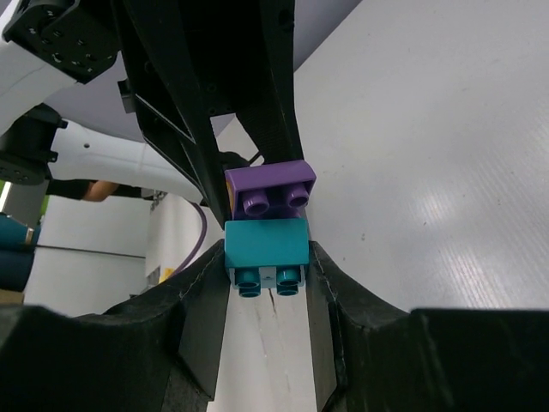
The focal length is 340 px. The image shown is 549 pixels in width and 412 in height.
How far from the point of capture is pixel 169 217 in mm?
951

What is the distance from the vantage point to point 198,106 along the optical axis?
13.2 cm

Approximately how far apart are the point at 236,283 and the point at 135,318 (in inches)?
2.76

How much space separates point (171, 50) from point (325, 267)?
97 millimetres

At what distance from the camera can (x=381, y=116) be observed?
47.1 cm

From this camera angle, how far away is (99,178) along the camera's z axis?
0.45 metres

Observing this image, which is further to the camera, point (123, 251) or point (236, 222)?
point (123, 251)

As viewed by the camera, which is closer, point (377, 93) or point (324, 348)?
point (324, 348)

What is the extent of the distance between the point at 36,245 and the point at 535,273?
8.565ft

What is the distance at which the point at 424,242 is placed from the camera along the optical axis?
0.38 m

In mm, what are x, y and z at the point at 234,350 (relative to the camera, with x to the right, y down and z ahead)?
(-82, 257, 591)

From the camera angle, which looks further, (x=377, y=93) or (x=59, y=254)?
(x=59, y=254)

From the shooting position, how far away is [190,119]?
0.431 ft

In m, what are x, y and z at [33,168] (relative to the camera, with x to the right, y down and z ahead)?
(-0.295, -0.042, 0.398)

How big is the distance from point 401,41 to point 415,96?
0.10m

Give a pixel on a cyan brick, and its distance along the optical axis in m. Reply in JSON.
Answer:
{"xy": [267, 245], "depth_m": 0.130}

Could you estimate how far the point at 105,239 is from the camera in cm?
240.9

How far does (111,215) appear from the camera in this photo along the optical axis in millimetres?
2474
